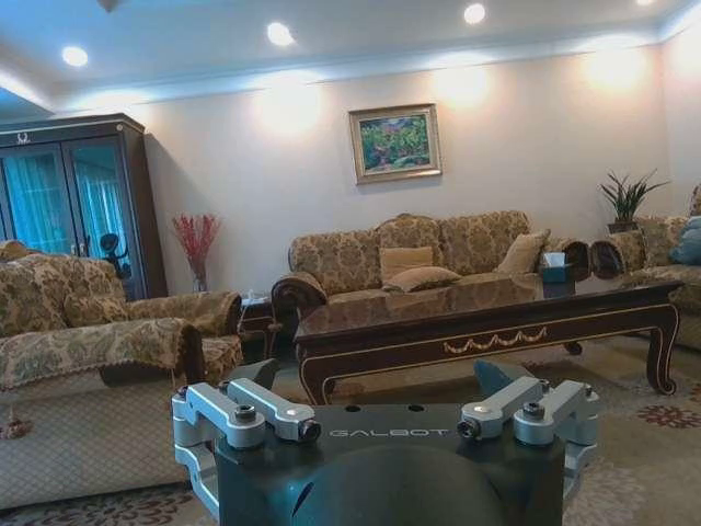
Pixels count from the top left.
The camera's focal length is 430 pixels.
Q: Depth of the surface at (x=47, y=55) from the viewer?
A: around 126.9 in
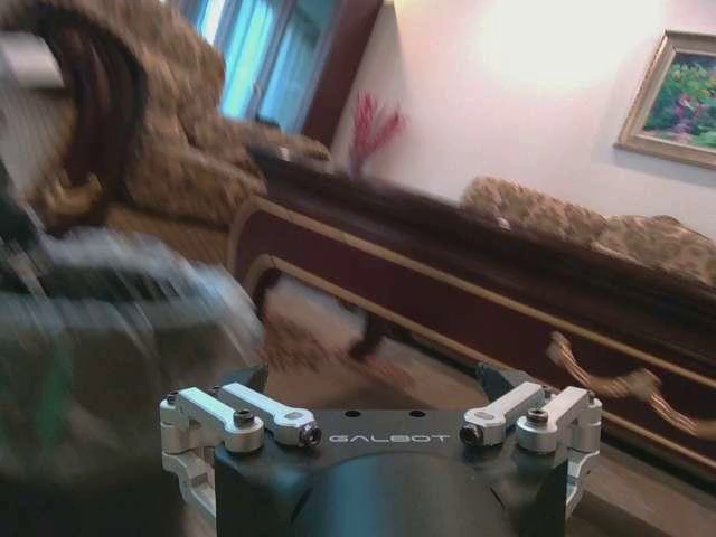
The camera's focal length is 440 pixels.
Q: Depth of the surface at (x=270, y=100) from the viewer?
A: around 125.6 in
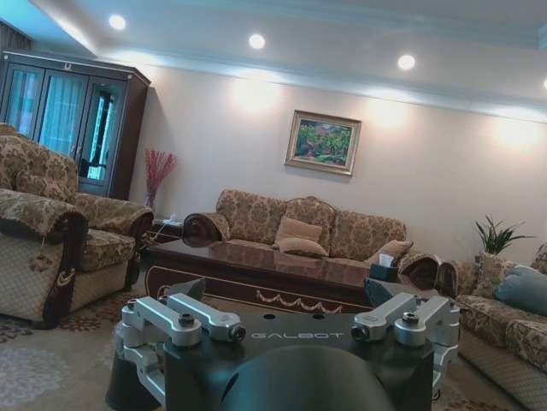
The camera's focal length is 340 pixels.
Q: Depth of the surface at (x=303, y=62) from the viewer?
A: around 150.5 in
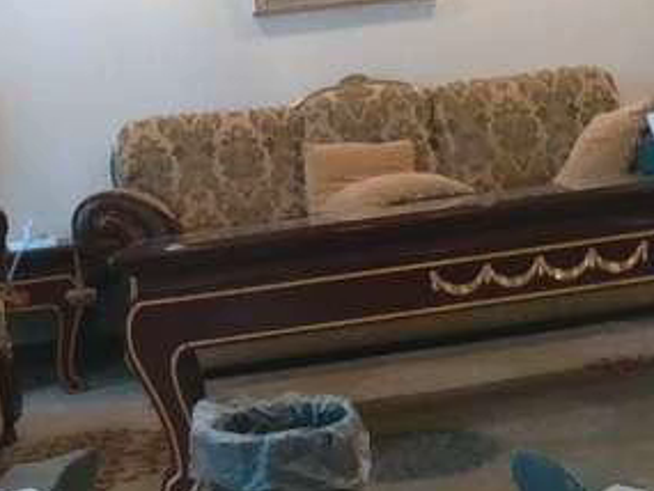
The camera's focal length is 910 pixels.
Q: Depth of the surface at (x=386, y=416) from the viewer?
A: around 89.6 in
